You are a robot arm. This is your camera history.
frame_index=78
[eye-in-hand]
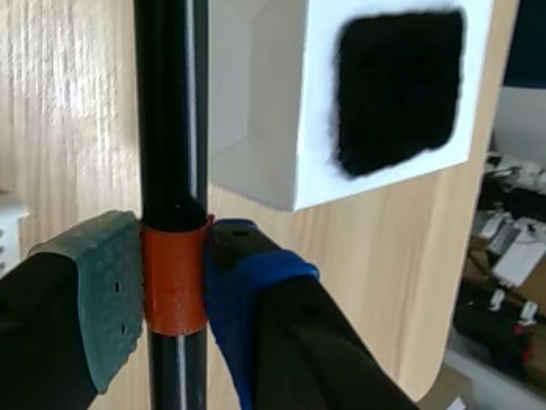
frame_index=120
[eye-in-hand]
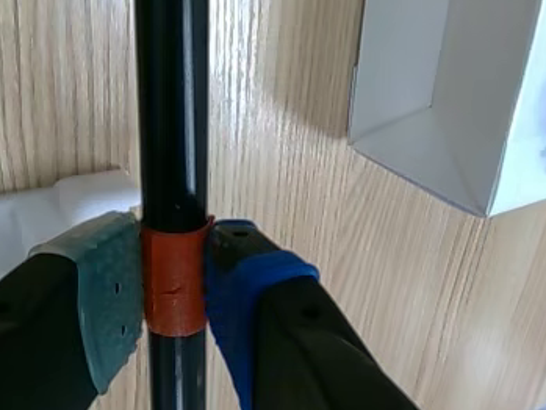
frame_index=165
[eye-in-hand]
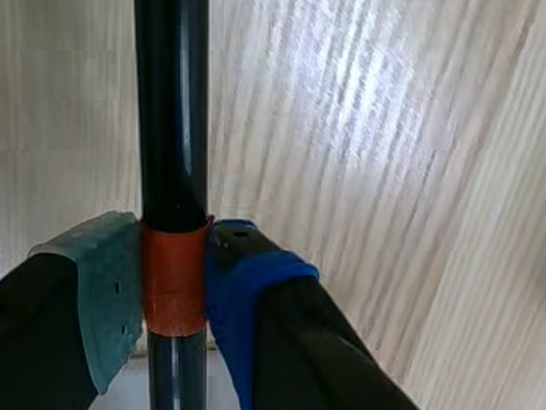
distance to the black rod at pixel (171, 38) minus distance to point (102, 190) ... -5.1 centimetres
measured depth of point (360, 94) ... 15.3 centimetres
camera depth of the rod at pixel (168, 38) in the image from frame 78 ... 9.3 centimetres
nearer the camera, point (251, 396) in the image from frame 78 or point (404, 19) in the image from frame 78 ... Point (251, 396) in the image from frame 78
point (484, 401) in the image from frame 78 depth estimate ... 218.9 centimetres
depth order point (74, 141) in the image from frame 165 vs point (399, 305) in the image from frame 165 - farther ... Point (399, 305) in the image from frame 165
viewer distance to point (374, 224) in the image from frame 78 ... 48.1 centimetres
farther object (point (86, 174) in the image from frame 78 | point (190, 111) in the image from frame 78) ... Point (86, 174) in the image from frame 78
